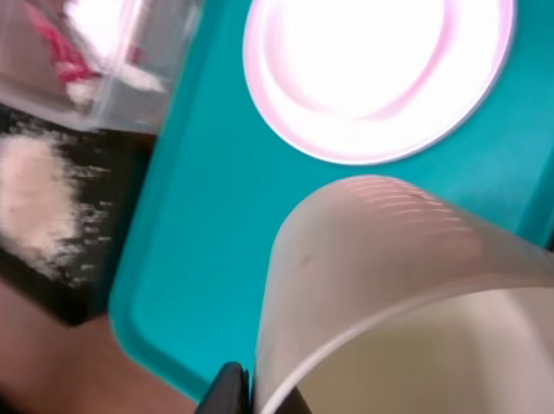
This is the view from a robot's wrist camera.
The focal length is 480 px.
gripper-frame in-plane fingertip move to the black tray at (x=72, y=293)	184 mm to the left; 200 mm down
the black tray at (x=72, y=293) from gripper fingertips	429 mm
